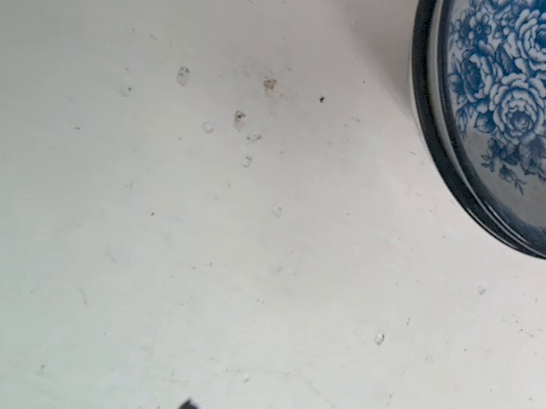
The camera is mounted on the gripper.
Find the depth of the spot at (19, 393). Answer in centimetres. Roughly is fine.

20 cm or so.

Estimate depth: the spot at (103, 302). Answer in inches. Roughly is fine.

Approximately 8 in.

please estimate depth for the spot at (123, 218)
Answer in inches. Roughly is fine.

That's 8 in.

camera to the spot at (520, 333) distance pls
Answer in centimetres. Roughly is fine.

Close to 22 cm.

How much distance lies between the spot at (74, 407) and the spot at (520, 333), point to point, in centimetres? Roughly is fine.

They're about 16 cm apart.

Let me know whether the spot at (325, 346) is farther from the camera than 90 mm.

yes

